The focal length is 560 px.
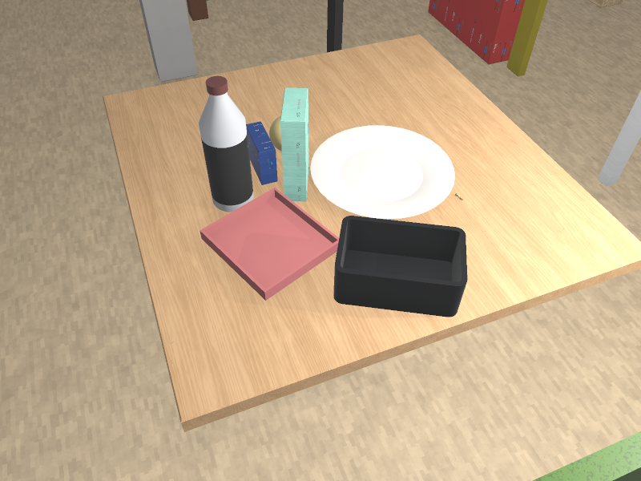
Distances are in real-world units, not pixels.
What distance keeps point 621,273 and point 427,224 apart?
328 mm

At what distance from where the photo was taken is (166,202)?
0.934 m

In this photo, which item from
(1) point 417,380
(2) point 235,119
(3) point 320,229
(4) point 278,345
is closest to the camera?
(4) point 278,345

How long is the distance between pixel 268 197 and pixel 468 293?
35.6 cm

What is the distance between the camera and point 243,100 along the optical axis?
1.140 m

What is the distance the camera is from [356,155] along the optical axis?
3.336ft

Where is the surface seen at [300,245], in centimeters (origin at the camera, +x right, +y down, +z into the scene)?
(-3.2, 0.8, 86.6)

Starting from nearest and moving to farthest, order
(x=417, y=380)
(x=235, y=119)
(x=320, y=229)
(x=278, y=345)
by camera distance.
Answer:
(x=278, y=345)
(x=235, y=119)
(x=320, y=229)
(x=417, y=380)

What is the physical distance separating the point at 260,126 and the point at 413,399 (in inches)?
36.67

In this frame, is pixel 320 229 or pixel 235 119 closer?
pixel 235 119

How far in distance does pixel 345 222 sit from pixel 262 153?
207 millimetres

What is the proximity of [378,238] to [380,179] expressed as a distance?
0.566 ft

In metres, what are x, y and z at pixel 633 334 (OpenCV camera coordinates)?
(0.947, 0.285, 1.688)

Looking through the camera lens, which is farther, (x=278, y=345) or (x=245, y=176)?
(x=245, y=176)

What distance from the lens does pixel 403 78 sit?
3.940 feet

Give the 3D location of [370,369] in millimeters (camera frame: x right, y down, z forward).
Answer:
(144, 369, 1601)

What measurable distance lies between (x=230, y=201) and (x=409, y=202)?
0.963ft

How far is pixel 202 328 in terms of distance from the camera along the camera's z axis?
76.5 centimetres

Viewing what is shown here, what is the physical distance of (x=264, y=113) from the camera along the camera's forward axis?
3.642 feet

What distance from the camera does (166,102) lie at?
1.134 meters

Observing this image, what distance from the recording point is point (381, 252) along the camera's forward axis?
855mm

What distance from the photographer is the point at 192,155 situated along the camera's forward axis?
1.018 meters
